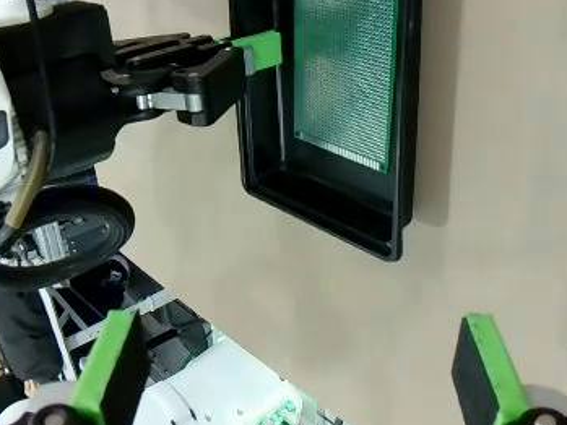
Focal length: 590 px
Let me know the depth of the surface at [346, 8]. A rough figure will do.
32cm.
Please report the distance between the lens and the surface at [475, 360]. A rough figure will do.
12cm.
Give the depth of the surface at [527, 190] relative to the camera. A rough figure will do.
27cm.
distance camera the surface at [442, 146]
A rough figure will do.
30cm.
